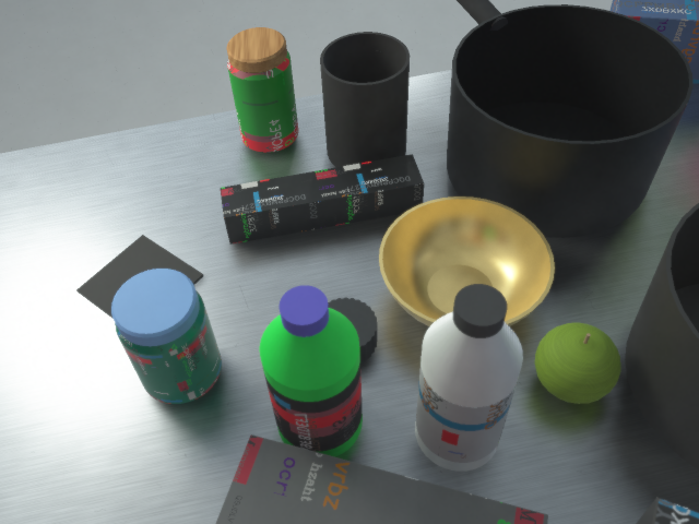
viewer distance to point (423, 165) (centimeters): 73
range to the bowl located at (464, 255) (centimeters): 64
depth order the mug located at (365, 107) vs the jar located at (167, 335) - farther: mug
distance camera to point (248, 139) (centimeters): 73
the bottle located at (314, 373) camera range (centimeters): 45
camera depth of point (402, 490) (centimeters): 49
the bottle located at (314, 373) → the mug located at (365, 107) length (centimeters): 30
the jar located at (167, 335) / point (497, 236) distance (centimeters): 30
